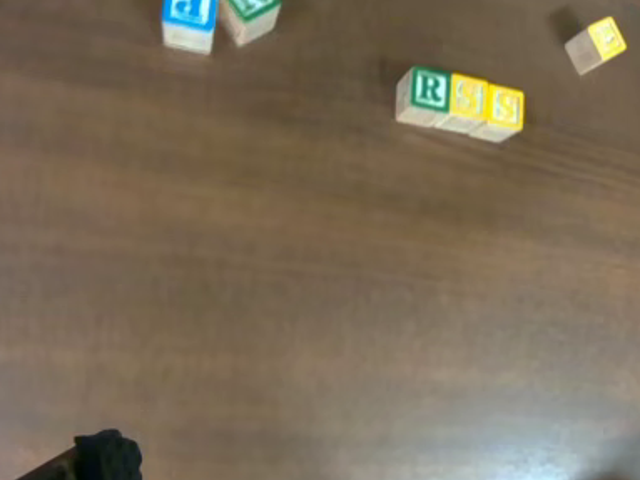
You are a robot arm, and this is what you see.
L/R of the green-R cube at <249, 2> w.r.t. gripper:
left
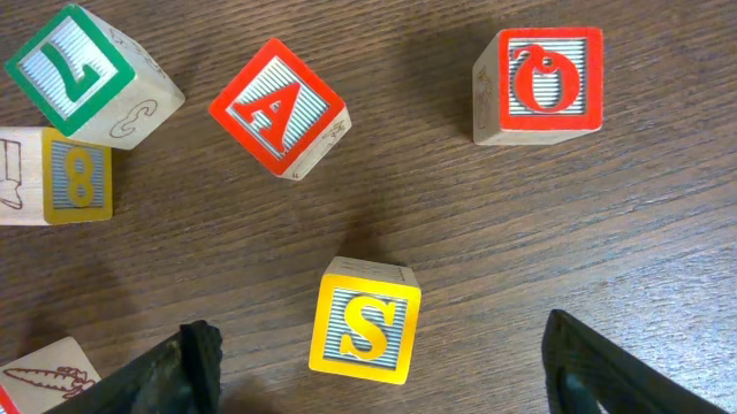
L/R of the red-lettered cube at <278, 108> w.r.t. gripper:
left
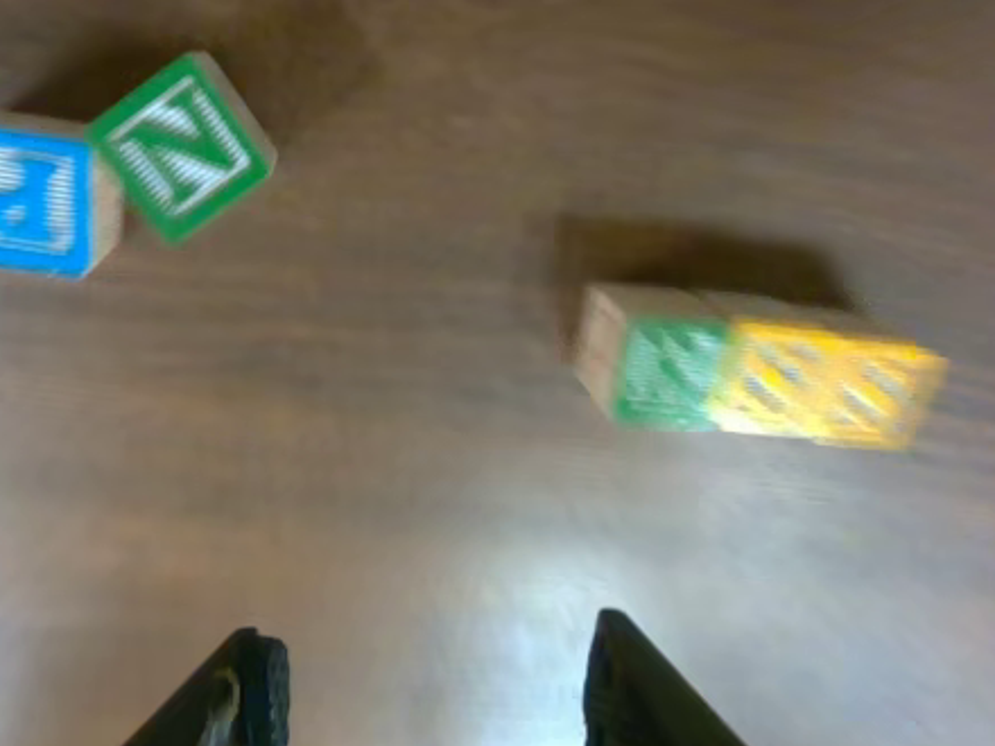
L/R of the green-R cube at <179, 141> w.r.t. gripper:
left
